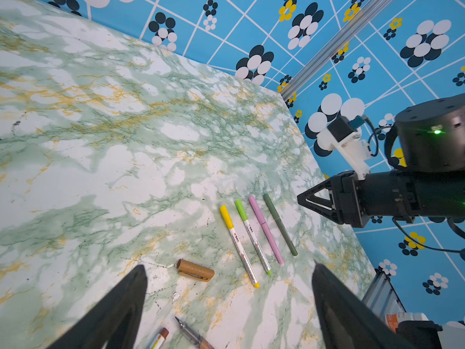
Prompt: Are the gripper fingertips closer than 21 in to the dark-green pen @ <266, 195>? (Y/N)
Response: Y

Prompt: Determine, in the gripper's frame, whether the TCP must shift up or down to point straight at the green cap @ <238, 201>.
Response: Down

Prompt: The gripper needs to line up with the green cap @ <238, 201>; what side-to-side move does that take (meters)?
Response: 0.024 m right

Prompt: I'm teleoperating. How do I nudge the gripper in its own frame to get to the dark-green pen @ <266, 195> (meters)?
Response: 0.091 m right / 0.181 m down / 0.310 m forward

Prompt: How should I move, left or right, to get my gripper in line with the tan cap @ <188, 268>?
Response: Left

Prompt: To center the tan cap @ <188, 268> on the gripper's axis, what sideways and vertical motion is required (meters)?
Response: 0.054 m left / 0.160 m down

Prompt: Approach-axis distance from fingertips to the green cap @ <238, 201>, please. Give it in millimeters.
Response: 256 mm

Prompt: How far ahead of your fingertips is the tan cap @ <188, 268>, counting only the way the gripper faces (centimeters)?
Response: 12.1 cm

